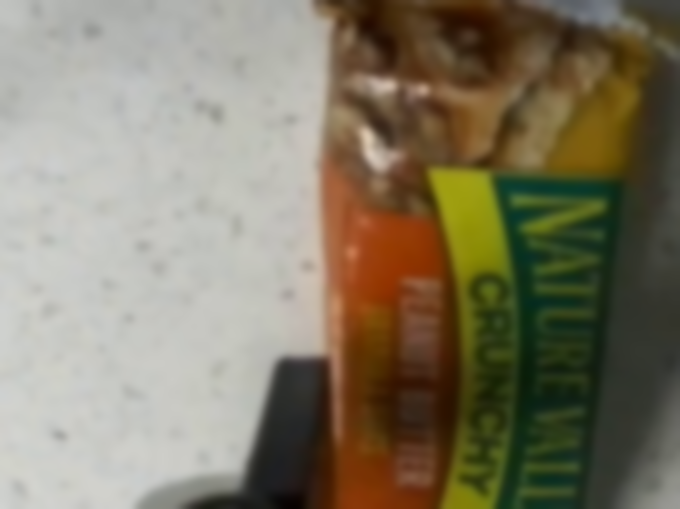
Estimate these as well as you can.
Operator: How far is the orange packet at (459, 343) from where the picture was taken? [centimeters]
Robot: About 16.3 cm
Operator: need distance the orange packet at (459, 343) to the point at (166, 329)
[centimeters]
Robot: About 5.5 cm
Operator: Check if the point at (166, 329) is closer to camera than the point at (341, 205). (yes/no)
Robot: No
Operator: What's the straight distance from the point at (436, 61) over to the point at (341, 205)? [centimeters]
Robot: About 2.4 cm
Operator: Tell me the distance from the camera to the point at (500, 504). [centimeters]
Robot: About 17.3 cm
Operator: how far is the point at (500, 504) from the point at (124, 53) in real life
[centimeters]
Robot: About 8.5 cm
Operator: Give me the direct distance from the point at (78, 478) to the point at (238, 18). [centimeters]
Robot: About 8.8 cm
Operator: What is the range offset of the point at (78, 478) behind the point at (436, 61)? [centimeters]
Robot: About 6.3 cm
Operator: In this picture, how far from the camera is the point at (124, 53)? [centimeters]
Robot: About 17.5 cm
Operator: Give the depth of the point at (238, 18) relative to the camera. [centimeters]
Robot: About 17.1 cm
